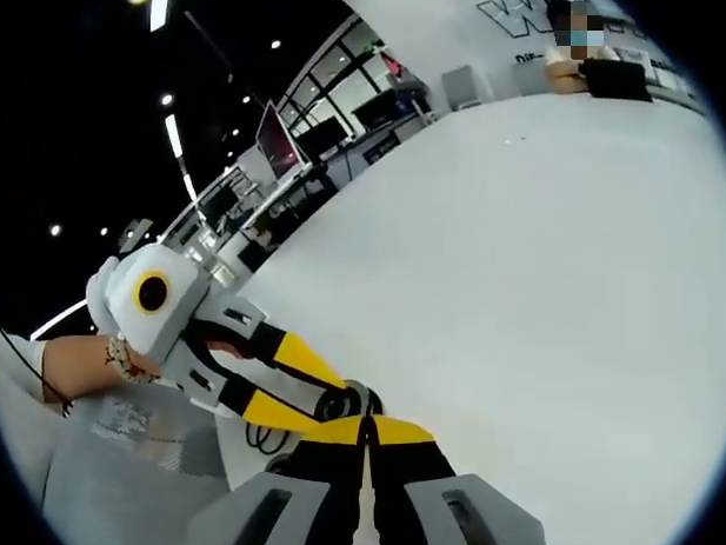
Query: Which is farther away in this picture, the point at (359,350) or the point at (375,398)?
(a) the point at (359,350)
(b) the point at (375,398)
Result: (a)
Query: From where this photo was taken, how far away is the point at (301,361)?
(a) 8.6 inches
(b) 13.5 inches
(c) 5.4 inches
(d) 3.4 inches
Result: (c)
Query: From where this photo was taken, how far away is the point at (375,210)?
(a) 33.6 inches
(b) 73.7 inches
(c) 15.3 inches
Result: (c)
